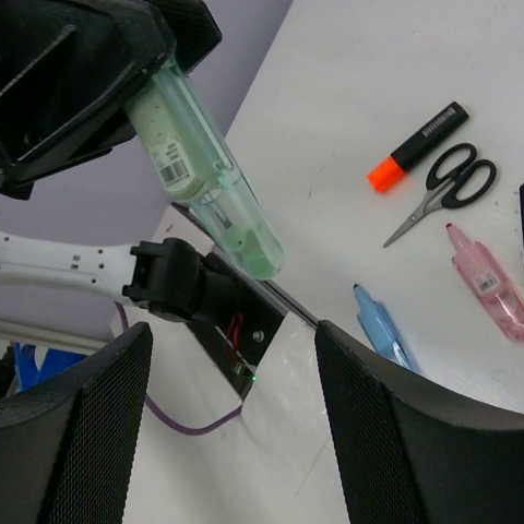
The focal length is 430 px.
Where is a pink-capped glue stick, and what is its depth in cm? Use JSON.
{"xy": [477, 266], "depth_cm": 33.7}
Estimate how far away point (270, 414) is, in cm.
47.0
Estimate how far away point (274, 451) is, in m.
0.452
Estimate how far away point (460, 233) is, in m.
0.360
